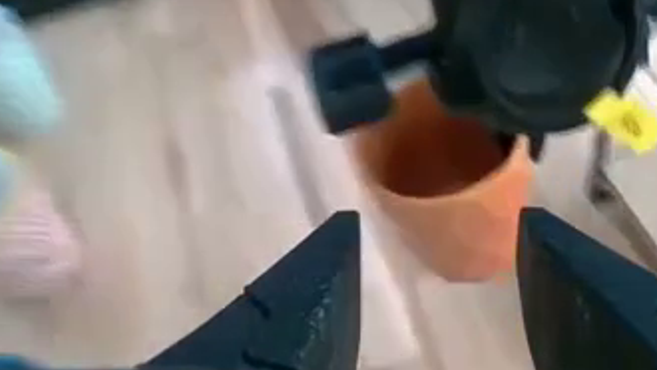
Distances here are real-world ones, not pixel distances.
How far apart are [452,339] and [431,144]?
6.01 inches

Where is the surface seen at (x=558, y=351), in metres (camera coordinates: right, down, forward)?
(0.031, 0.022, 0.086)

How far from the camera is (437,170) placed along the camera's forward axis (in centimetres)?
37.6

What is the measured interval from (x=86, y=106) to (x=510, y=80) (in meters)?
0.51

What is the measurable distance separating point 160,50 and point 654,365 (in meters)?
0.66

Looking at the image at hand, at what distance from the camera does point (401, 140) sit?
0.35 m

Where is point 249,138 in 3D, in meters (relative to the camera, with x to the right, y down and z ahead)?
(-0.068, -0.042, 0.578)

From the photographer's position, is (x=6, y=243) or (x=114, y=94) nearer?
(x=6, y=243)

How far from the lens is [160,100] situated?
627mm

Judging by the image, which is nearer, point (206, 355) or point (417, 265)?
point (206, 355)

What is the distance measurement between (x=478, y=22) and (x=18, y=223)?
14.15 inches

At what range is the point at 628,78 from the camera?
21.9cm

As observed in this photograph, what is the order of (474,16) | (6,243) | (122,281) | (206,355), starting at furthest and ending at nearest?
(122,281) > (6,243) > (474,16) > (206,355)

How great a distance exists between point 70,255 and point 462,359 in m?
0.31

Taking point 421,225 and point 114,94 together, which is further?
point 114,94

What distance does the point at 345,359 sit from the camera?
85mm

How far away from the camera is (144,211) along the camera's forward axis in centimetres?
55.7

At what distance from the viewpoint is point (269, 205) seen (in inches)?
21.05

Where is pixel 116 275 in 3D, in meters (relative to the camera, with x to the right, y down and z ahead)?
(-0.165, 0.070, 0.528)

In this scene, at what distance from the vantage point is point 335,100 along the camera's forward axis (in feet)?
0.91

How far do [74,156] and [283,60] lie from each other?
210mm

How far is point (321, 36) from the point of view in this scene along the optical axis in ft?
2.07

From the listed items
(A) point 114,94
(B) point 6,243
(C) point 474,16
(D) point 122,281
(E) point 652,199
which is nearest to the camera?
(C) point 474,16
